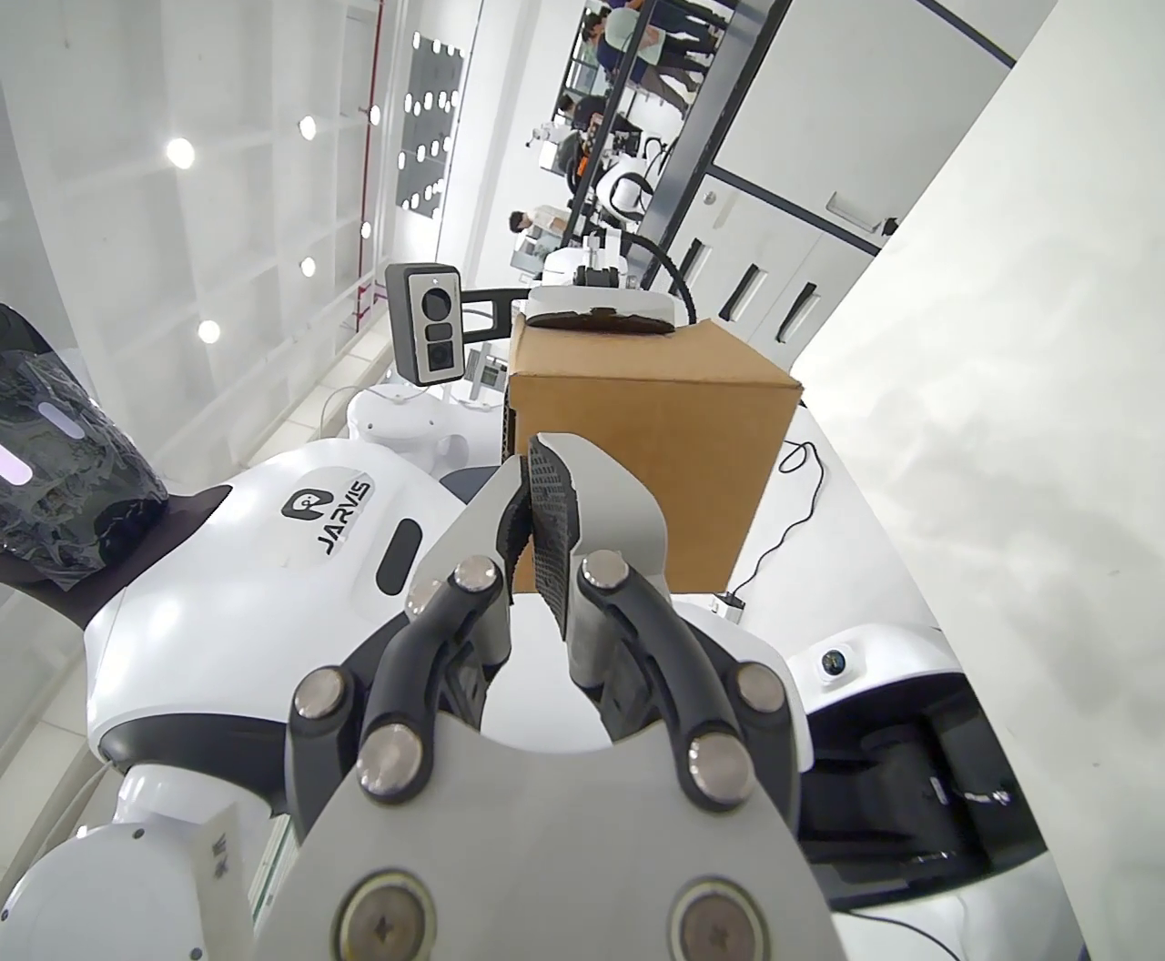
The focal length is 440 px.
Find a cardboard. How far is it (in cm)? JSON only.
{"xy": [689, 409], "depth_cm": 12.5}
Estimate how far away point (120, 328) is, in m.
3.326
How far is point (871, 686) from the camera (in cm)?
75.1
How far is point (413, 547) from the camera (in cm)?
36.1
